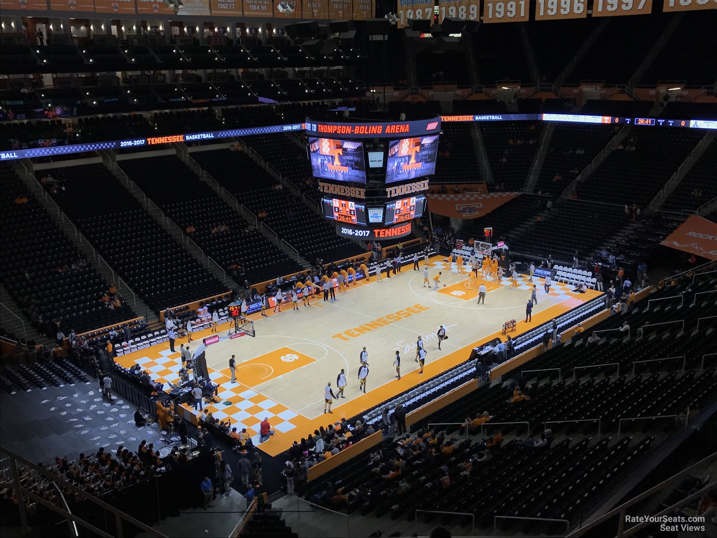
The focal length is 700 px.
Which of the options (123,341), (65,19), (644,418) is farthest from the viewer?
(65,19)

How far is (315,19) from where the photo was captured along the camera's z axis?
145 feet

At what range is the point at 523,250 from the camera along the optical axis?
1559 inches

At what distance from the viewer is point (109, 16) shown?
38250 millimetres

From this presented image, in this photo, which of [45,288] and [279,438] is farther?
[45,288]

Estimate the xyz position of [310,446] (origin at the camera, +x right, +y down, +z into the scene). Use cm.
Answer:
(-130, 482, 1906)

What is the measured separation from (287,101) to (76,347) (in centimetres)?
2358

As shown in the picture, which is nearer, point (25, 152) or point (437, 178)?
point (25, 152)

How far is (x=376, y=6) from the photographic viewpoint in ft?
150

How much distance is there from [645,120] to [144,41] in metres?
29.8

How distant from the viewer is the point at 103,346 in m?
27.2

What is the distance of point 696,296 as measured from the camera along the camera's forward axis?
26.0 m

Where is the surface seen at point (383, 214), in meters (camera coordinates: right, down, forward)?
(0.90, -1.98, 25.27)

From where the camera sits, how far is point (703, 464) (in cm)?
1317

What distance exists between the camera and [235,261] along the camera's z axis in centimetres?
3525

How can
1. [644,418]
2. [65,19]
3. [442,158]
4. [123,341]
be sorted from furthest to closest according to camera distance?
[442,158] > [65,19] > [123,341] > [644,418]

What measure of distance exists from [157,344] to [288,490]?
13.1 m

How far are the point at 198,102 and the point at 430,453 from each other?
99.6 feet

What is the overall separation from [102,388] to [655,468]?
56.1 feet

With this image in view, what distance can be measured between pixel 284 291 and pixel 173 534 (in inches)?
767

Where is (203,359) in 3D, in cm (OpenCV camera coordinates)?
(-525, 305, 2372)

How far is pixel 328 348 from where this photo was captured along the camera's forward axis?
27562mm
